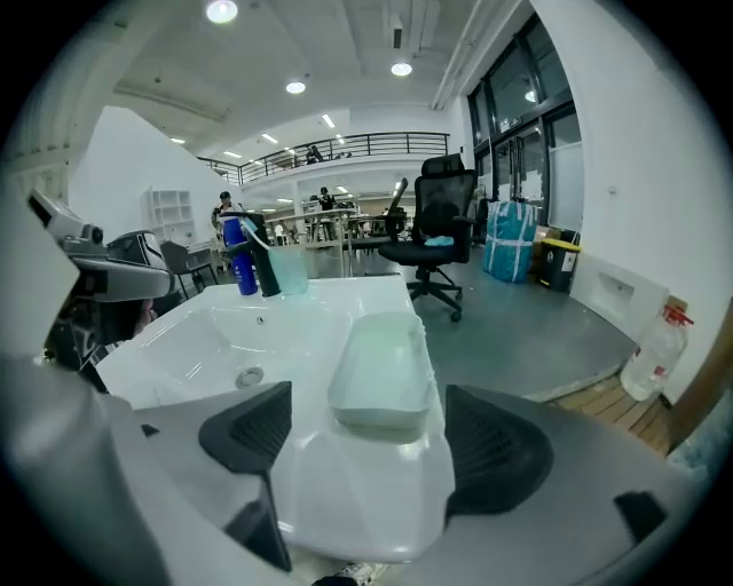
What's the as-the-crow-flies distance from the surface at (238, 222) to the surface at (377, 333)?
37.4 centimetres.
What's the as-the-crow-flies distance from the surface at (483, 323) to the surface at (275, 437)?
127.0 centimetres.
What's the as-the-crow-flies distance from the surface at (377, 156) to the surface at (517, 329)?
529.5 centimetres.
